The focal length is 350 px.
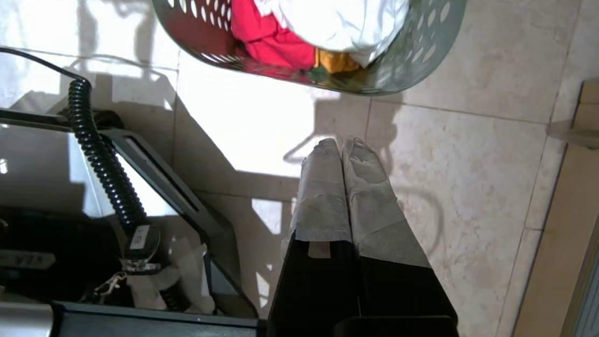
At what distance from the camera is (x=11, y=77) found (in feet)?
1.962

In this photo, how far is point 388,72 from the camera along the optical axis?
41.5 centimetres

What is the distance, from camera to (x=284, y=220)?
660 millimetres

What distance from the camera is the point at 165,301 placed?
0.354 m

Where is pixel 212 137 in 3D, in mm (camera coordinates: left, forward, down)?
(154, 622, -55)

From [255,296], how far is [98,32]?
557mm

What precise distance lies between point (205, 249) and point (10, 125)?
0.789 ft

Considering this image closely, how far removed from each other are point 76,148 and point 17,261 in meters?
0.151

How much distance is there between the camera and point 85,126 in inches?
14.09

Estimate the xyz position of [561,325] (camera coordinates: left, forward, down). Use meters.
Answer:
(-0.473, 0.607, 0.284)

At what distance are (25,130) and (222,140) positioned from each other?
29.7 cm

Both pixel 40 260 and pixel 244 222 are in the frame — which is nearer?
pixel 40 260

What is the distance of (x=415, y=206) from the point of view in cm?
66.1

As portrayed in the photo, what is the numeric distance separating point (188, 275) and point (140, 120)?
0.327 metres

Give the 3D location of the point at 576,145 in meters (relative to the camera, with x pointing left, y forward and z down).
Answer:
(-0.501, 0.601, -0.041)

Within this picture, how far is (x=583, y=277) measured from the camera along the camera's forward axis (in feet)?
1.895

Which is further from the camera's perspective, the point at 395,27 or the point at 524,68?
the point at 524,68

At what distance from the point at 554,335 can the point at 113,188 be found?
0.765 metres

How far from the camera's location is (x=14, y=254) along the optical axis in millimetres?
397

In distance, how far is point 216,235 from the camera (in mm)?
441
